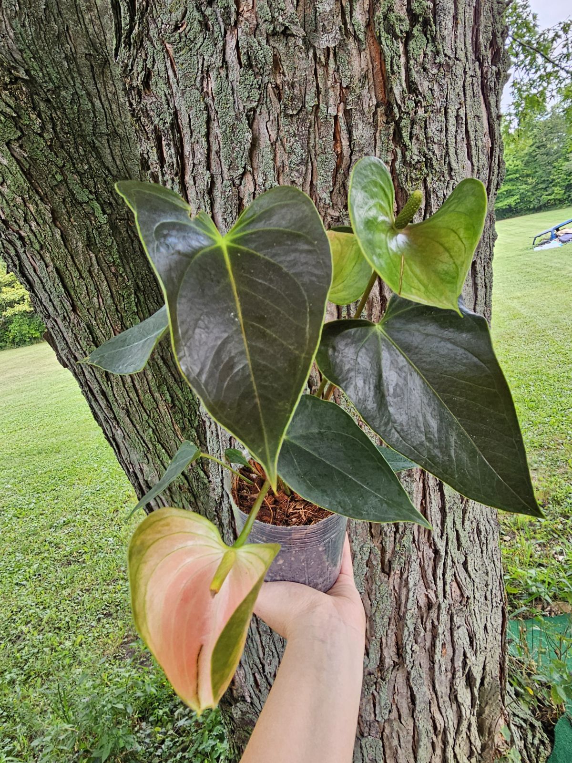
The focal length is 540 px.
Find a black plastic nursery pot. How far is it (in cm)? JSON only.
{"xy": [301, 548], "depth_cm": 47.5}
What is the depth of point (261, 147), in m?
0.56
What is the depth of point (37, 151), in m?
0.65
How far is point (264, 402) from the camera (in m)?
0.26
